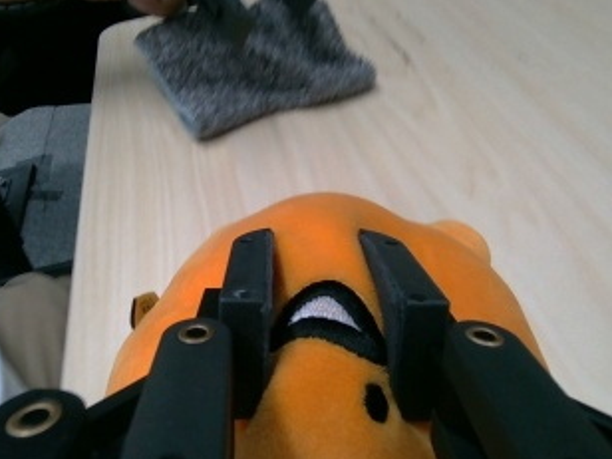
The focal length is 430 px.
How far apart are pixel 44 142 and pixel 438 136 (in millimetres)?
1527

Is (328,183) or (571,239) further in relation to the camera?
(328,183)

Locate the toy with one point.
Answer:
(318, 217)

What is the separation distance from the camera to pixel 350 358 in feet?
0.258

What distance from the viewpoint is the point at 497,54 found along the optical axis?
1.165 feet

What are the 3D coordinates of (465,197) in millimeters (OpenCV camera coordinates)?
(93, -19, 260)

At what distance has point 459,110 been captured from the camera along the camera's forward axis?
1.028 ft

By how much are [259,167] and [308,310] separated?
21.4 centimetres

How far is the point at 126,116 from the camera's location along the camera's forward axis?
33.9 centimetres

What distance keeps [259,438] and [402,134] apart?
26.3cm

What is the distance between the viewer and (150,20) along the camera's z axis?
446 mm

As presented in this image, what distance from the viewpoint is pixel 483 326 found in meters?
0.071

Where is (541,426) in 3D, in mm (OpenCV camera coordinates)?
(27, 23, 52)

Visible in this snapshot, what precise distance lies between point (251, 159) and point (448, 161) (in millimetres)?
127

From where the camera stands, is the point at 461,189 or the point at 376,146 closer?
the point at 461,189

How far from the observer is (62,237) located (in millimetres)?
1148

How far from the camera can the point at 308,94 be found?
31.6cm

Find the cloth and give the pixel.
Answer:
[257, 62]

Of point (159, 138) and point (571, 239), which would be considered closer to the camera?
point (571, 239)
